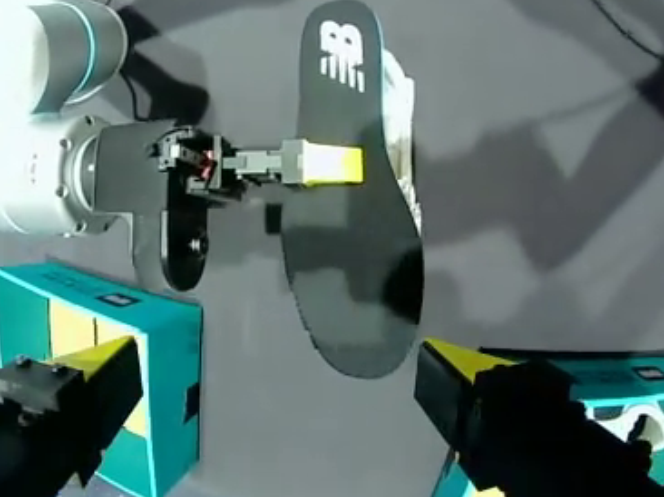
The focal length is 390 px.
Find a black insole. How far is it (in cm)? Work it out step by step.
Location: (351, 236)
Edges: (285, 203), (396, 181)
Apparent span = √((396 − 285)² + (203 − 181)²) = 113 px
Physical span ≈ 7.2 cm
Distance from the camera = focal length × physical span / apparent span = 390 × 7.2 / 113 = 24.8 cm
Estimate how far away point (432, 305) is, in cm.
46.0
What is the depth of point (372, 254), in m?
0.235
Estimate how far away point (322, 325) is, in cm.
23.7
